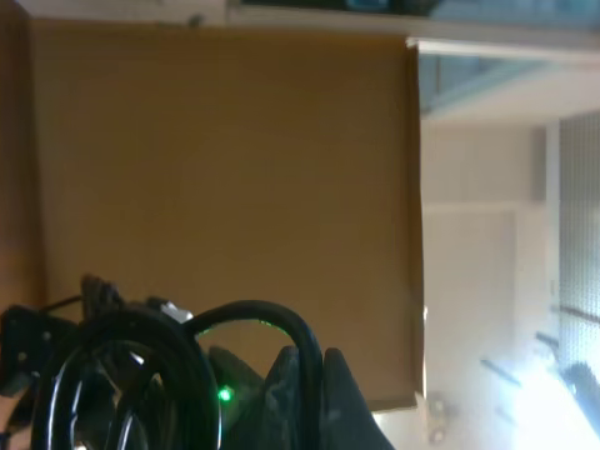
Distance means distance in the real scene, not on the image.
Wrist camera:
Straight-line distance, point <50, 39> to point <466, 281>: 2.56 metres.
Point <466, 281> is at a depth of 2.66 metres.
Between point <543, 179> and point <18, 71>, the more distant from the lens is point <543, 179>.
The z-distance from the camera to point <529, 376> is 2.43 metres.
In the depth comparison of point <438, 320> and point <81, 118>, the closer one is point <81, 118>.
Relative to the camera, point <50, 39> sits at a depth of 0.81 metres.
